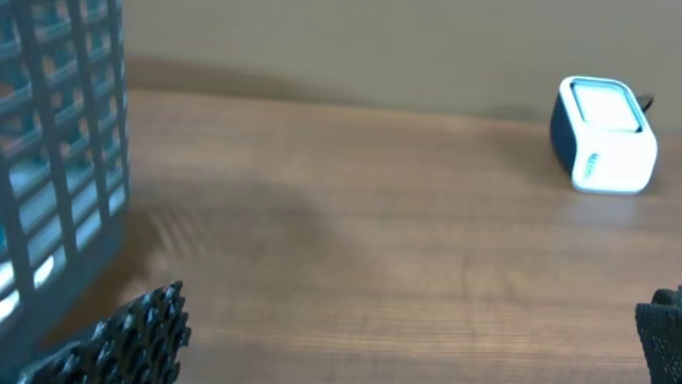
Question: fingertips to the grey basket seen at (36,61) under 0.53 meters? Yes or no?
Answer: Yes

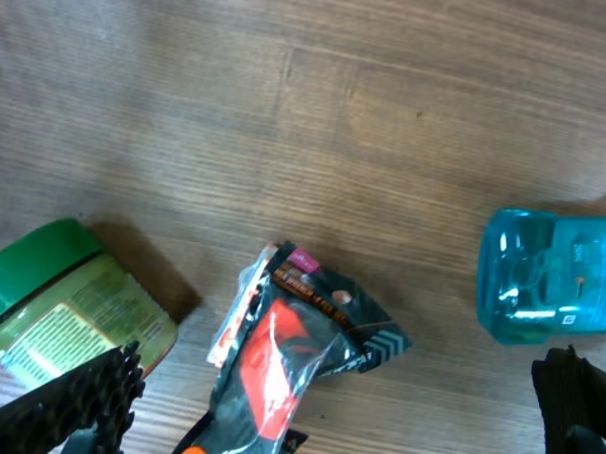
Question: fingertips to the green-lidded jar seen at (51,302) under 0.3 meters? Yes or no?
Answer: Yes

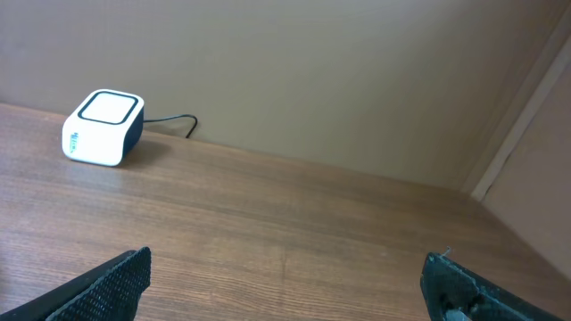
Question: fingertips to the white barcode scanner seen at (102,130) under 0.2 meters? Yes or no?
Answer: No

